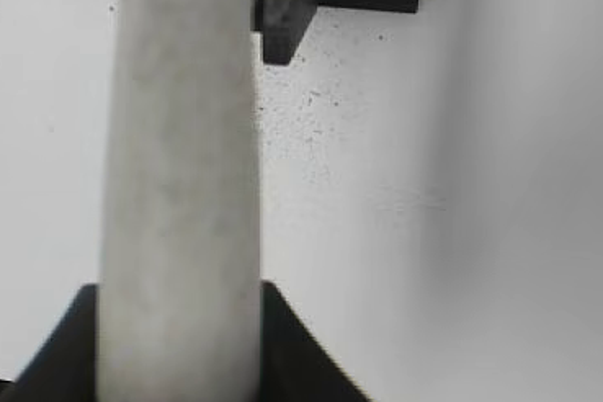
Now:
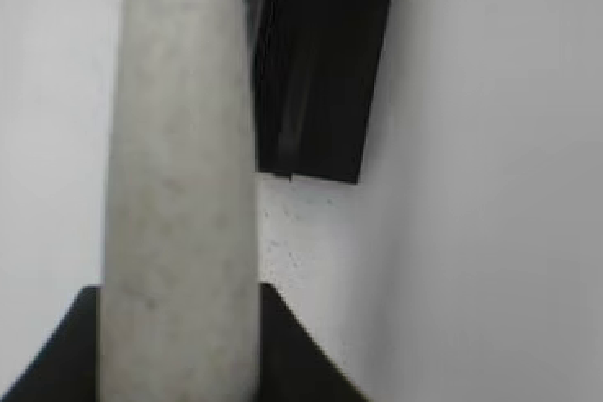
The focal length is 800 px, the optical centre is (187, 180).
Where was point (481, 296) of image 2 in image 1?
[574, 140]
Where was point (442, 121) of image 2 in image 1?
out of view
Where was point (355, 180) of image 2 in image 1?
[413, 8]
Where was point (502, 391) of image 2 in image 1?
[596, 248]
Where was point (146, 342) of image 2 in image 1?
moved
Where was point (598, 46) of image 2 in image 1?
out of view
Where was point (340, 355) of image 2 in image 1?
[398, 216]
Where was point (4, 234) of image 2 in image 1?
[3, 102]
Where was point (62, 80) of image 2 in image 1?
out of view
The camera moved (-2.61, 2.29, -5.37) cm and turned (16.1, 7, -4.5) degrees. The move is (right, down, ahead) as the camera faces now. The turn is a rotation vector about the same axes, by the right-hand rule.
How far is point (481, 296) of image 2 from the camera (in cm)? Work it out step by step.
Match in image 1: (574, 140)
Lens distortion: small
Corrected for the turn = (574, 140) rotated by (-16.1, -7, 4.5) degrees = (462, 391)
Parallax in y = 391 − 296 = 95 px
Pixels from centre = 391 − 180 = 211 px
Depth = (focal length × move down − pixels from centre × move ahead) / parallax = (800 × 2.29 − 211 × (-5.37)) / 95 = (1832 − (-1133.07)) / 95 = 2965.07 / 95 = 31.2 cm
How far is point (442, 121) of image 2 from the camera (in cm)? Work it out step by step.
Match in image 1: out of view, so can't triangulate
Depth ≈ 31.1 cm
